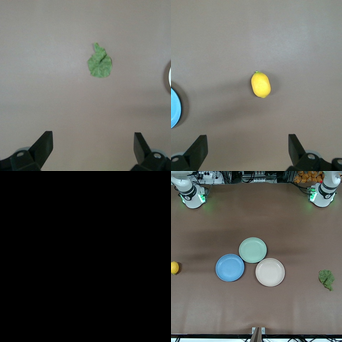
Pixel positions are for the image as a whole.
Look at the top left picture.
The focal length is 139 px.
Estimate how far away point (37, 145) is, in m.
0.12
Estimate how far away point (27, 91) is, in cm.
62.5
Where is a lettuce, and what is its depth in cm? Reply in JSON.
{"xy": [100, 64], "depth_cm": 59.4}
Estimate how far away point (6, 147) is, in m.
0.66
